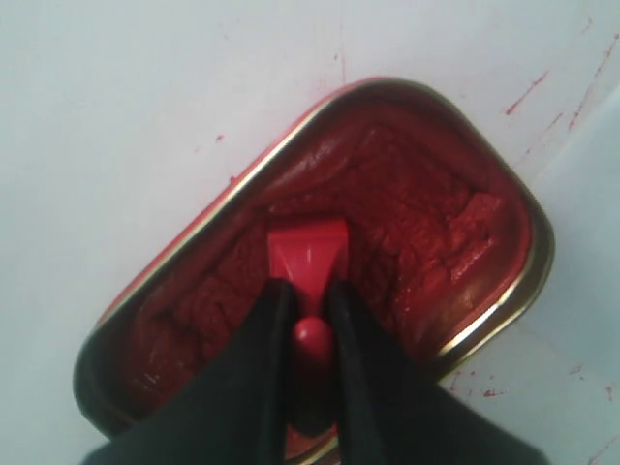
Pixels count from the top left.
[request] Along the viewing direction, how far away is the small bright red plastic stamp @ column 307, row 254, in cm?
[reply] about 11.4 cm
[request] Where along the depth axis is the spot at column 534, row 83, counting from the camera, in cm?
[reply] about 15.6 cm
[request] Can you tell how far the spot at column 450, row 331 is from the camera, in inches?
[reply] about 5.7 in
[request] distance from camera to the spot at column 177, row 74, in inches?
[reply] about 5.9 in
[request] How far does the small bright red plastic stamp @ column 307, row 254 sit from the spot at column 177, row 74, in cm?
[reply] about 7.5 cm
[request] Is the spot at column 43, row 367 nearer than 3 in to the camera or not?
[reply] no
